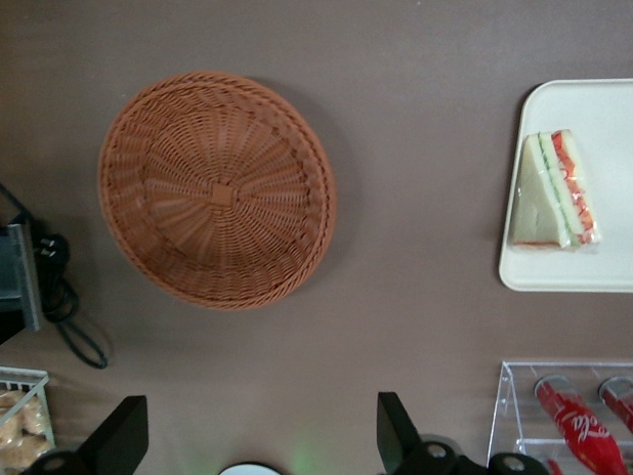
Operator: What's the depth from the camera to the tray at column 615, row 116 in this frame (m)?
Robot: 0.459m.
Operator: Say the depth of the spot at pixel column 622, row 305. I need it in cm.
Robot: 53.8cm.
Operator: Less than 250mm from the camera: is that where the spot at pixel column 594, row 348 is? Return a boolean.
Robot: False
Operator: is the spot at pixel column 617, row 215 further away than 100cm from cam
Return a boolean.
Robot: False
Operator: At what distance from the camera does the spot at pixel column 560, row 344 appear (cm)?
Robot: 56.5cm.
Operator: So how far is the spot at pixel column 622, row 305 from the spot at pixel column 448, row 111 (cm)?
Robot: 36.5cm.
